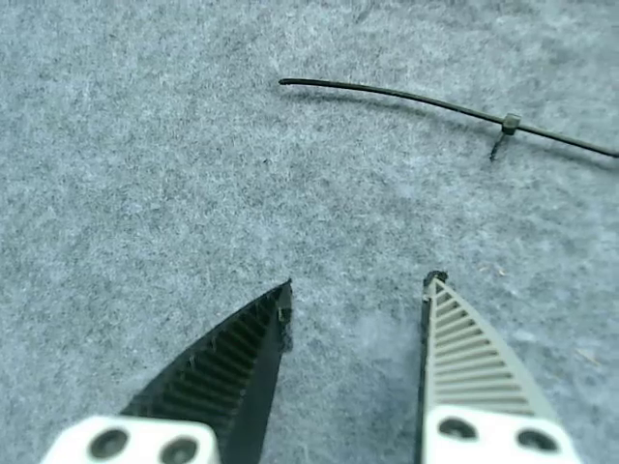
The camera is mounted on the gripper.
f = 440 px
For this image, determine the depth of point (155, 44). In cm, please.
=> 18.1 centimeters or so.
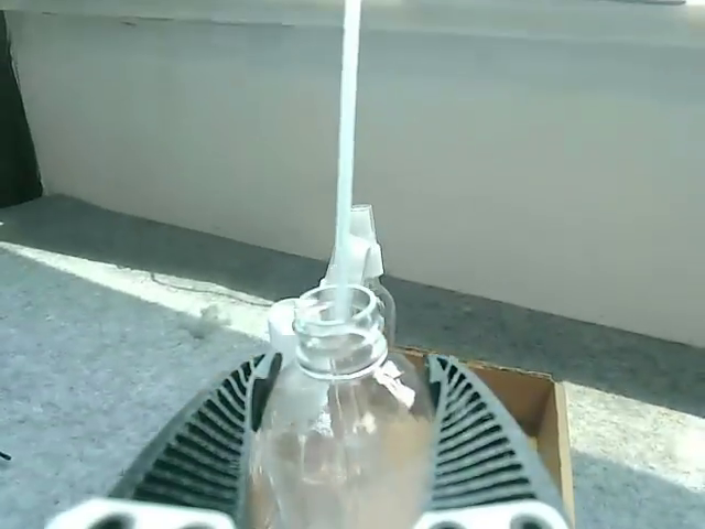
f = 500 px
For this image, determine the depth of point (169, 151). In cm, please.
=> 58.9 centimeters or so.
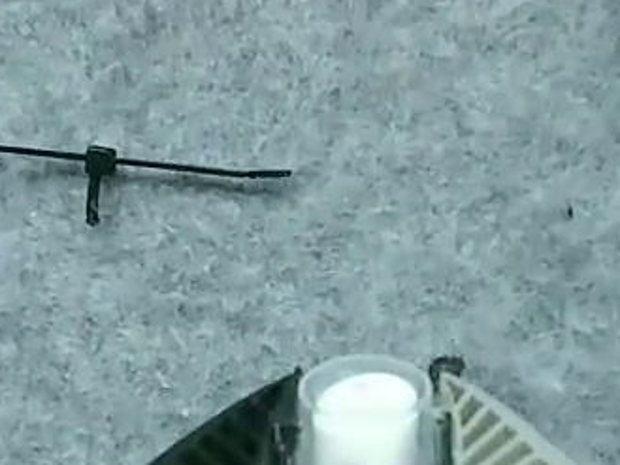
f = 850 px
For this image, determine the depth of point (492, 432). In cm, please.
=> 11.3 centimeters or so.
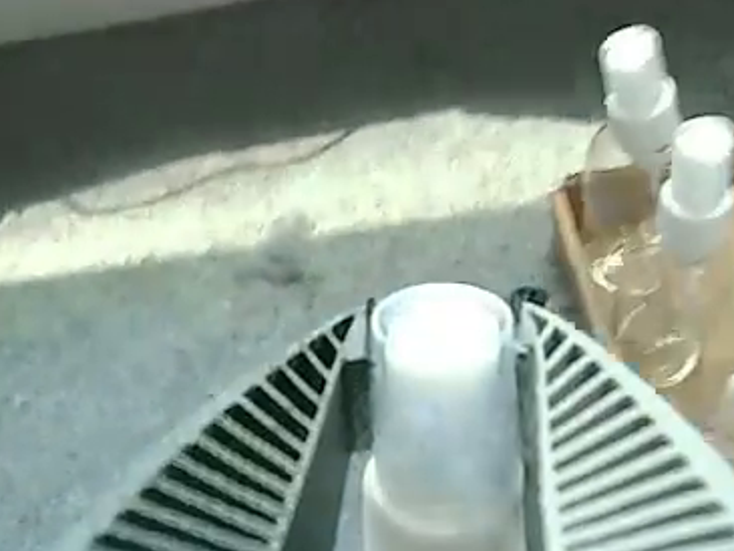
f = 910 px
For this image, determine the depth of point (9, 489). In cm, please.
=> 42.0 centimeters or so.
